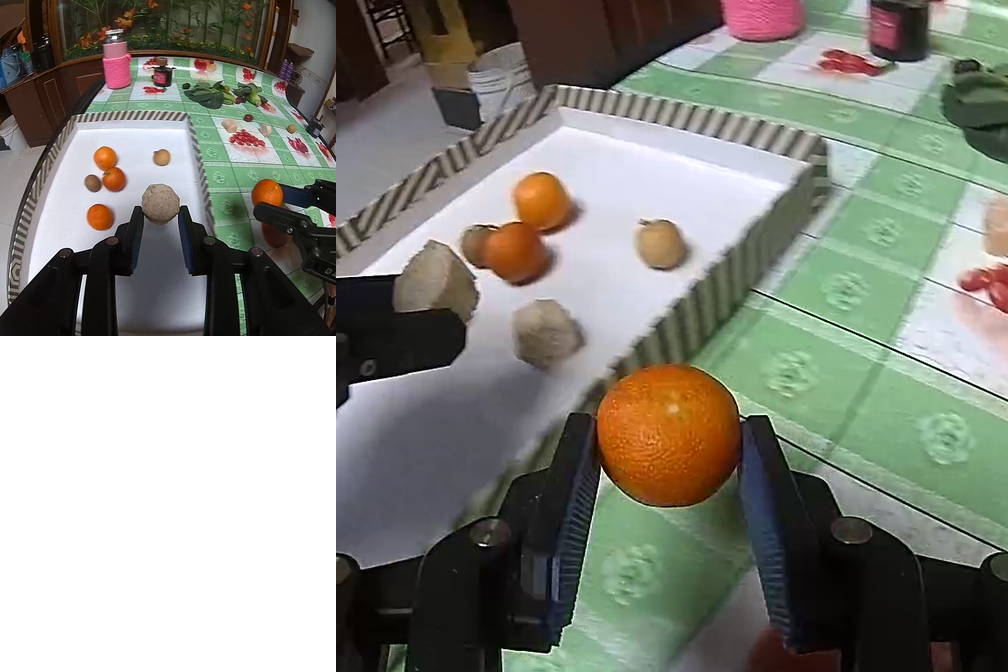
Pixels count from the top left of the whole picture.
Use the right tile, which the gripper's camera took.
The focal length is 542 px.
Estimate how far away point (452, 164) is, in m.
0.341
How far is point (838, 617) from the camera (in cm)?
6.5
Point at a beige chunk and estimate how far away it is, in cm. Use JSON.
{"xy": [544, 331], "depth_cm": 22.5}
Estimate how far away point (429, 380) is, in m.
0.239
